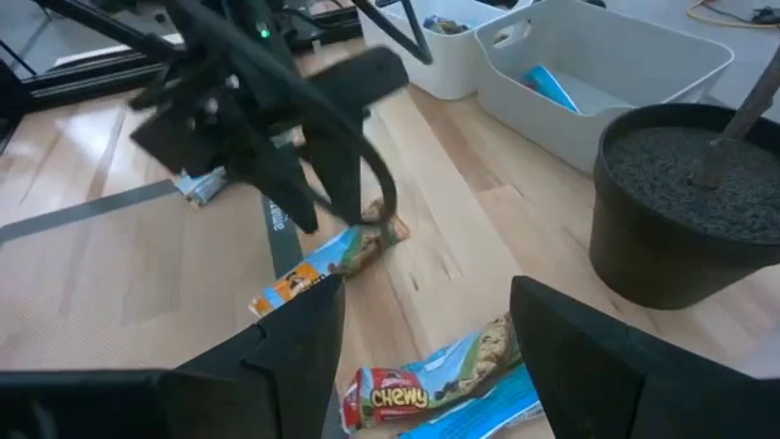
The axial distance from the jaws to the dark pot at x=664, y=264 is 11 centimetres.
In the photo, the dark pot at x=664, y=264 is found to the right of the gripper.
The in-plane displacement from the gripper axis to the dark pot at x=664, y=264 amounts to 15 centimetres right and 5 centimetres down.
